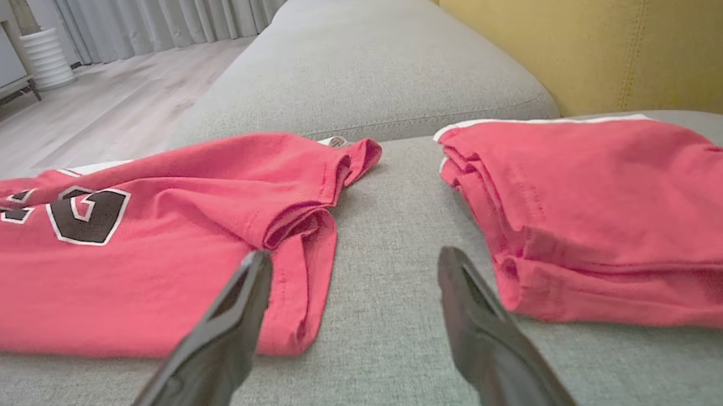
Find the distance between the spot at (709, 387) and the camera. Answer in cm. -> About 15.1 cm.
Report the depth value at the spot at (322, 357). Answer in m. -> About 0.180 m.
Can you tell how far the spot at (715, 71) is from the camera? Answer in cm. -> About 46.4 cm.
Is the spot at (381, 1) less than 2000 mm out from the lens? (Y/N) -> Y.
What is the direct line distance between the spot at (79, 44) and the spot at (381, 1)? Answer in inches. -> About 126.6 in.
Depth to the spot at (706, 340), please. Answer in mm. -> About 168 mm.
